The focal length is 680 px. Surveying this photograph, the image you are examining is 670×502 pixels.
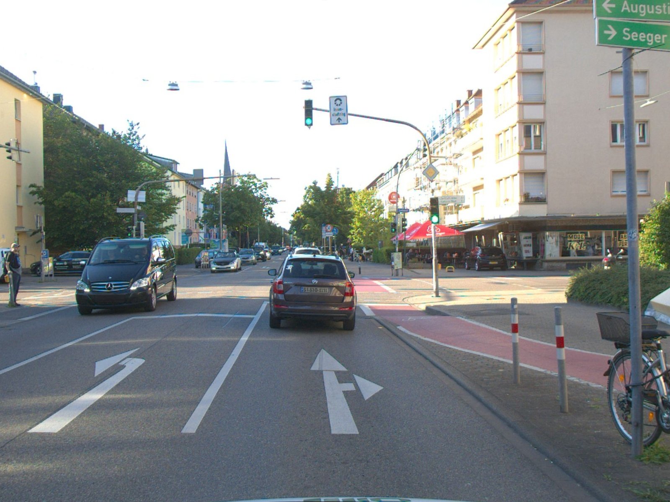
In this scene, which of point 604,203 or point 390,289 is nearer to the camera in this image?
point 390,289

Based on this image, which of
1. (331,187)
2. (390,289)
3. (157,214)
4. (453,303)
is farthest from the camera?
(331,187)

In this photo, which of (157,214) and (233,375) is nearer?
(233,375)

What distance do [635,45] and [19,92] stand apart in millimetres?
47274

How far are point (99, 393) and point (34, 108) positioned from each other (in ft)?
151

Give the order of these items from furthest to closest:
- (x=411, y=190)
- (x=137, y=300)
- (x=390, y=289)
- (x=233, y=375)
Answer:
1. (x=411, y=190)
2. (x=390, y=289)
3. (x=137, y=300)
4. (x=233, y=375)

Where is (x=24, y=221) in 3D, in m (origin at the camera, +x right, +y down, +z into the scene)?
(-21.13, -1.88, 45.53)

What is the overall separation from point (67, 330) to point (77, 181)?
34629 mm

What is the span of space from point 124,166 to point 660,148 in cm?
3372

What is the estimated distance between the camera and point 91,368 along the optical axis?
8.74 m

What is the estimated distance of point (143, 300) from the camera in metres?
17.0

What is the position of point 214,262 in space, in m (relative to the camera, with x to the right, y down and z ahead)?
(-8.24, 0.76, 45.86)

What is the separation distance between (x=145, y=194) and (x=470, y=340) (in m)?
31.4

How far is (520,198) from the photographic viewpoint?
39.5 metres

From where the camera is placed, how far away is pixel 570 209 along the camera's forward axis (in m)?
39.6

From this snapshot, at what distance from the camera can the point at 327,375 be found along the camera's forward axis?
27.5ft

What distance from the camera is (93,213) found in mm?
44004

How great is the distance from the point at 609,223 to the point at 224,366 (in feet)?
116

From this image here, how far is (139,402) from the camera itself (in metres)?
6.81

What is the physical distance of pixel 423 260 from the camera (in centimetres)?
4709

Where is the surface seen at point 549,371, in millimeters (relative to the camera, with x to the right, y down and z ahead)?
(2590, 1388, 8219)

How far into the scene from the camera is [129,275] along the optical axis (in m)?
17.0
